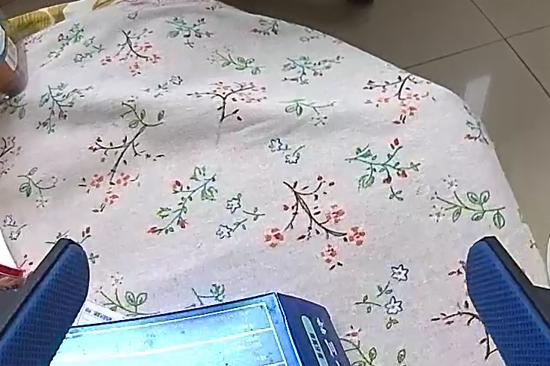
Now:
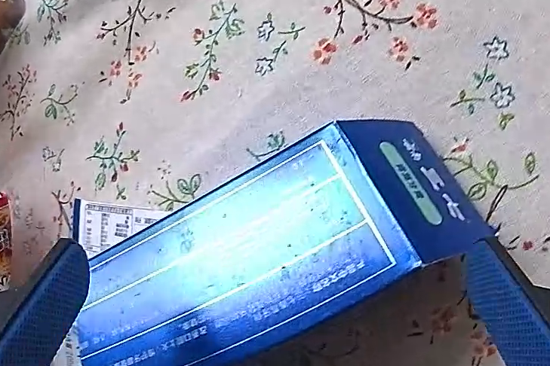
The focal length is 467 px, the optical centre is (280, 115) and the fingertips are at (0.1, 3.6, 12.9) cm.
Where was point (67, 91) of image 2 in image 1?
[47, 179]
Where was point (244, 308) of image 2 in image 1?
out of view
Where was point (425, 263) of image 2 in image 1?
out of view
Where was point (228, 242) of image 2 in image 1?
[178, 350]
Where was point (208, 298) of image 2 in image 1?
out of view
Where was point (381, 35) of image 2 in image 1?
[319, 239]
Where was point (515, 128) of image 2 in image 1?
[397, 330]
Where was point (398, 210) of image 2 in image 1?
[306, 362]
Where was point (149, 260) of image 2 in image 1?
[112, 345]
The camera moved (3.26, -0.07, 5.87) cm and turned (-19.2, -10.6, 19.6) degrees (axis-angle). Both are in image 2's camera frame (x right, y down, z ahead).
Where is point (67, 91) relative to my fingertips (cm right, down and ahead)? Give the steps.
Match in image 1: (47, 179)
Lens distortion: large, but it has little effect on this depth
With the camera's turn undone = (47, 179) rotated by (19.2, 10.6, -19.6) degrees = (154, 80)
Parallax in x = 154 - 67 = 87 px
Pixels from centre = 154 - 280 = -126 px
Depth = (focal length * move right - pixels from centre * move ahead) / parallax = (467 * 3.26 - (-126) * 5.87) / 87 = (1522.42 - (-739.62)) / 87 = 2262.04 / 87 = 26.0 cm
Right of the camera ~ -12.8 cm
Down from the camera ~ -1.5 cm
Offset = (right, down, depth) - fingertips = (-12.8, -1.5, 26.0) - (0.1, 3.6, 12.9) = (-12.9, -5.1, 13.1) cm
Is that point where the fingertips would close? no
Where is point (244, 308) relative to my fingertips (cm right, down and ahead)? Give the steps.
Match in image 1: out of view, so can't triangulate
Depth by eye ~ 12.0 cm
Right of the camera ~ -1.0 cm
Down from the camera ~ 5.3 cm
Offset = (right, down, depth) - fingertips = (-1.0, 5.3, 12.0) - (0.1, 3.6, 12.9) = (-1.1, 1.7, -0.9) cm
Is that point where the fingertips would close? maybe
